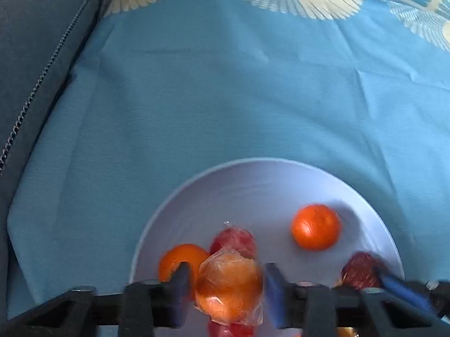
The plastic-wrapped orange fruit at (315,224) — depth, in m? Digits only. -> 0.211
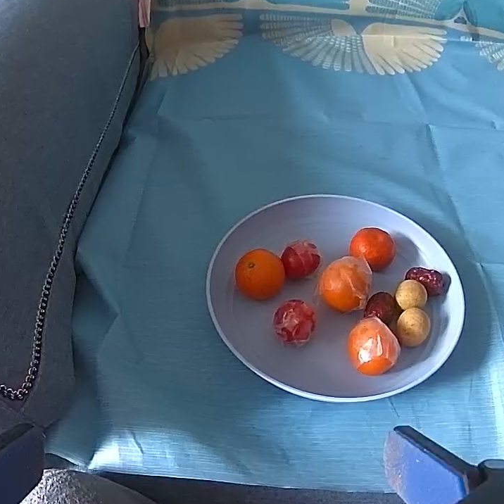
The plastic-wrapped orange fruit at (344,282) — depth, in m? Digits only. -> 0.368
